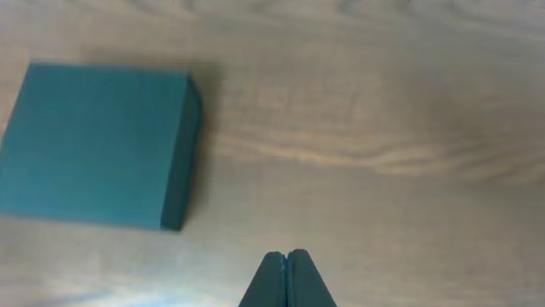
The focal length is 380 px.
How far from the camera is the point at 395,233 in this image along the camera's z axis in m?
0.475

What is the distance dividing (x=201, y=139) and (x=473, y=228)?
14.50 inches

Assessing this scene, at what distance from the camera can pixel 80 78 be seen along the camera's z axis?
0.461 metres

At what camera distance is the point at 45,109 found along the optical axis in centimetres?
45.1

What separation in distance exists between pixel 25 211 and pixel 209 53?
30.9 cm

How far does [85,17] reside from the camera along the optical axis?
593 millimetres

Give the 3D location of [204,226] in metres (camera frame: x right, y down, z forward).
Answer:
(-0.085, 0.091, 0.487)

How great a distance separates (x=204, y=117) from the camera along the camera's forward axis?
0.533 m

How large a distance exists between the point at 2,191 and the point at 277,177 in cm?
31.2

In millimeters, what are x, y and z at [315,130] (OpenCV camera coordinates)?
(59, -32, 521)

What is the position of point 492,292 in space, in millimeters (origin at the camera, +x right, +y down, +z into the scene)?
(260, 164, 450)

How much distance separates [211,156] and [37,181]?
7.90 inches

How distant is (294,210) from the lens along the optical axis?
489 millimetres

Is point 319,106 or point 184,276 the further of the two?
point 319,106

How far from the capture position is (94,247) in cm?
48.4

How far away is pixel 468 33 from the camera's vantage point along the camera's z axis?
1.835ft

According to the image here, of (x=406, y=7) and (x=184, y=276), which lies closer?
(x=184, y=276)

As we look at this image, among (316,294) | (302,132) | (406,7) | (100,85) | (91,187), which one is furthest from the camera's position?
(406,7)

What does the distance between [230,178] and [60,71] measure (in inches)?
9.69

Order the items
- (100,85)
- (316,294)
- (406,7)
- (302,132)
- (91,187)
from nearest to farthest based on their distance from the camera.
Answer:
(316,294) → (91,187) → (100,85) → (302,132) → (406,7)

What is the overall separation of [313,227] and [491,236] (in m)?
0.220

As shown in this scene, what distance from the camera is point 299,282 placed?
0.076 metres
